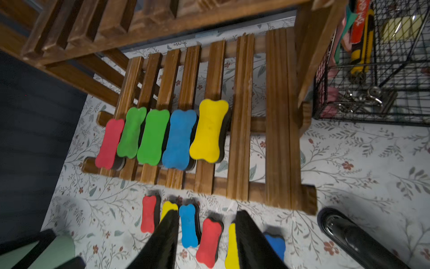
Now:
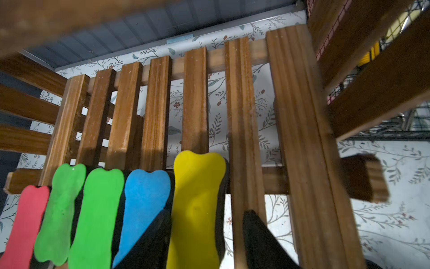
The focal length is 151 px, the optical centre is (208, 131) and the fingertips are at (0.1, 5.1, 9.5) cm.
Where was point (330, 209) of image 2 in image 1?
[286, 136]
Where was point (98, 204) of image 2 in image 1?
[154, 127]
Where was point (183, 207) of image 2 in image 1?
[202, 127]
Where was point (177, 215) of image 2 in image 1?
[198, 131]
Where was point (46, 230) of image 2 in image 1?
[123, 141]
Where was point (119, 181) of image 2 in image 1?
[167, 115]
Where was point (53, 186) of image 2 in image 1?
[127, 119]
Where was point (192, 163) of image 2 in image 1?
[209, 106]
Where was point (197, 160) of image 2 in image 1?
[212, 104]
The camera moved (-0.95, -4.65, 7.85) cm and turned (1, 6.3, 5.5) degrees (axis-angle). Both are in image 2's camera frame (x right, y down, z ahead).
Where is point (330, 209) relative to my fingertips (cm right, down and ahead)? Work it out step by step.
In image 1: (286, 136)
Lens distortion: small
Corrected for the turn = (286, 136) rotated by (-1, -6.3, -5.5) degrees = (266, 132)
Shift in y = 132 - 209 = -77 px
Pixels from centre = 132 - 131 = 1 px
Depth = (focal length * move down - pixels from centre * move ahead) / shift = (151 * (-4.65) - 1 * 7.85) / (-77) = (-702.15 - 7.85) / (-77) = -710 / (-77) = 9.2 cm
Right of the camera ≈ 7.5 cm
Down from the camera ≈ 4.5 cm
Offset = (right, down, depth) - fingertips = (7.5, 4.5, 9.2) - (0.1, 5.1, 9.5) = (7.4, -0.6, -0.3) cm
Between the fingers? no
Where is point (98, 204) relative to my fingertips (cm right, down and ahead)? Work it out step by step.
In image 1: (154, 127)
Lens distortion: small
Corrected for the turn = (154, 127) rotated by (-1, -6.3, -5.5) degrees = (134, 136)
Shift in y = 136 - 204 = -68 px
Pixels from centre = 136 - 131 = 5 px
Depth = (focal length * move down - pixels from centre * move ahead) / shift = (151 * (-4.65) - 5 * 7.85) / (-68) = (-702.15 - 39.25) / (-68) = -741.4 / (-68) = 10.9 cm
Right of the camera ≈ -7.9 cm
Down from the camera ≈ 4.9 cm
Offset = (right, down, depth) - fingertips = (-7.9, 4.9, 10.9) - (0.1, 5.1, 9.5) = (-8.0, -0.2, 1.4) cm
Between the fingers? no
